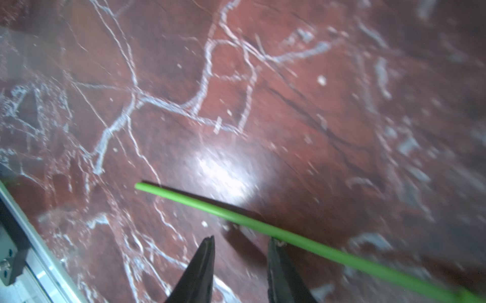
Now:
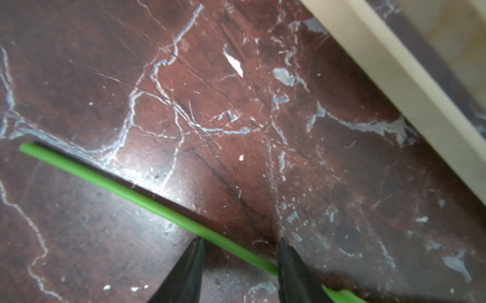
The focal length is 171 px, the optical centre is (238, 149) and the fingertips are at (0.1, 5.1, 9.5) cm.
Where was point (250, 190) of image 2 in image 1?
[338, 117]
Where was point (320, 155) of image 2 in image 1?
[452, 47]
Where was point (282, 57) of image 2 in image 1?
out of view
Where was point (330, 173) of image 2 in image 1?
[477, 71]
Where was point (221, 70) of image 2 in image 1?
out of view
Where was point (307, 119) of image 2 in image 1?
[420, 1]
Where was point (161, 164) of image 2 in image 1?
[237, 105]
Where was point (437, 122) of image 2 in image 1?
out of view
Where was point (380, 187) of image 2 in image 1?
out of view
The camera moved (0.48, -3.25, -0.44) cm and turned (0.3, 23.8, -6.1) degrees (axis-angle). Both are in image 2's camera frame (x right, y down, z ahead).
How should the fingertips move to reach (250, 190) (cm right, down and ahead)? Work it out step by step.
Match in image 1: (338, 117)
Lens distortion: small
With the camera's turn undone = (338, 117) rotated by (-0.3, -23.8, 6.1) degrees = (260, 128)
Shift in y = 128 − 190 = -62 px
Pixels from centre = 128 − 149 = -21 px
Depth = (focal length × move down − pixels from centre × move ahead) ÷ shift = (171 × (-3.25) − (-21) × (-0.44)) ÷ (-62) = (-555.75 − 9.24) ÷ (-62) = -564.99 ÷ (-62) = 9.1 cm
Right of the camera = (x − centre x) × depth ÷ focal length = (250 − 238) × 9.1 ÷ 171 = 0.6 cm
Down from the camera = (y − centre y) × depth ÷ focal length = (190 − 149) × 9.1 ÷ 171 = 2.2 cm
From the fingertips = (right, down, depth) − fingertips = (0.6, 2.2, 9.1) − (0.1, 5.1, 9.5) = (0.5, -2.9, -0.4) cm
Between the fingers? no
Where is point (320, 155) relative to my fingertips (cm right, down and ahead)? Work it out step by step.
Match in image 1: (452, 47)
Lens distortion: small
With the camera's turn undone = (452, 47) rotated by (-0.3, -23.8, 6.1) degrees = (333, 92)
Shift in y = 92 − 155 = -63 px
Pixels from centre = 92 − 149 = -57 px
Depth = (focal length × move down − pixels from centre × move ahead) ÷ shift = (171 × (-3.25) − (-57) × (-0.44)) ÷ (-63) = (-555.75 − 25.08) ÷ (-63) = -580.83 ÷ (-63) = 9.2 cm
Right of the camera = (x − centre x) × depth ÷ focal length = (320 − 238) × 9.2 ÷ 171 = 4.4 cm
Down from the camera = (y − centre y) × depth ÷ focal length = (155 − 149) × 9.2 ÷ 171 = 0.3 cm
From the fingertips = (right, down, depth) − fingertips = (4.4, 0.3, 9.2) − (0.1, 5.1, 9.5) = (4.3, -4.8, -0.3) cm
Between the fingers? no
